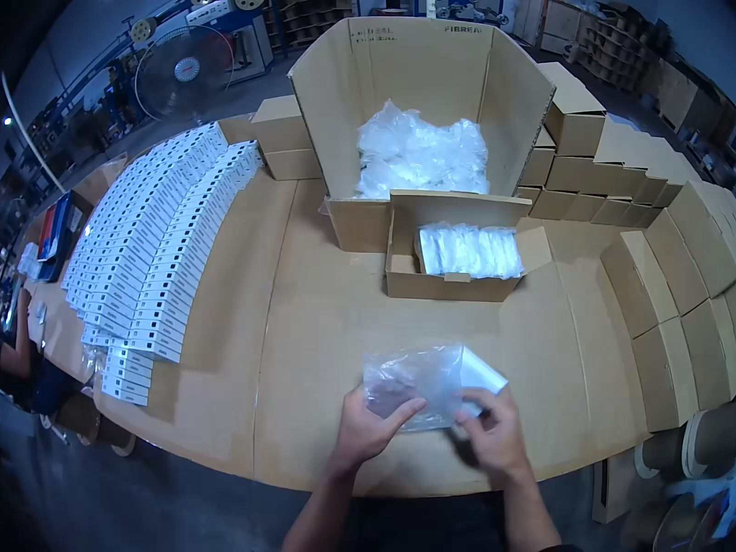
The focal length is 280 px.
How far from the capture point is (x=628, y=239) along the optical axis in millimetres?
407

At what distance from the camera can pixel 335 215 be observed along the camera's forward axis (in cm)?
46.9

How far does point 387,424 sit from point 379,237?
0.989ft

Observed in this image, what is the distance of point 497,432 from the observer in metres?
0.270

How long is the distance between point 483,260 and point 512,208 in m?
0.100

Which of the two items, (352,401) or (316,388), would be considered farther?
(316,388)

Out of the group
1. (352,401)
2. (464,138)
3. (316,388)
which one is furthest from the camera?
(464,138)

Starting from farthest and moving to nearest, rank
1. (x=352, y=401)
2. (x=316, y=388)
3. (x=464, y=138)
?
1. (x=464, y=138)
2. (x=316, y=388)
3. (x=352, y=401)

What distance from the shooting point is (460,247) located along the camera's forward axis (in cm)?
43.3

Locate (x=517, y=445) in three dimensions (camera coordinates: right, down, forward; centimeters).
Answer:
(17.8, 20.6, 26.3)

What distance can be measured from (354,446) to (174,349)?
43.0cm

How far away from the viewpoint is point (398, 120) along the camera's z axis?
0.533m

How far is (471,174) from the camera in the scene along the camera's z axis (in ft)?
1.742

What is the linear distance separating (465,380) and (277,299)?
37.6 cm

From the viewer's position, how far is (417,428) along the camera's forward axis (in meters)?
0.326

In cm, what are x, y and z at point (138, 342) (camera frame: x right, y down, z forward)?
(-46.0, 12.9, 41.5)

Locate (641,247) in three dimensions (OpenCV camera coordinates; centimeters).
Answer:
(59.2, -6.3, 39.6)

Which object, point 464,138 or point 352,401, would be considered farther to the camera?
point 464,138

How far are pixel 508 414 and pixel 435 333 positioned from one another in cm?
20.9

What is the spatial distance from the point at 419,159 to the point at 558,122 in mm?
312

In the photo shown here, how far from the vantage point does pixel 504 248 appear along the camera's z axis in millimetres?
424

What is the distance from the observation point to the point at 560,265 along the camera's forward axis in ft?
1.669
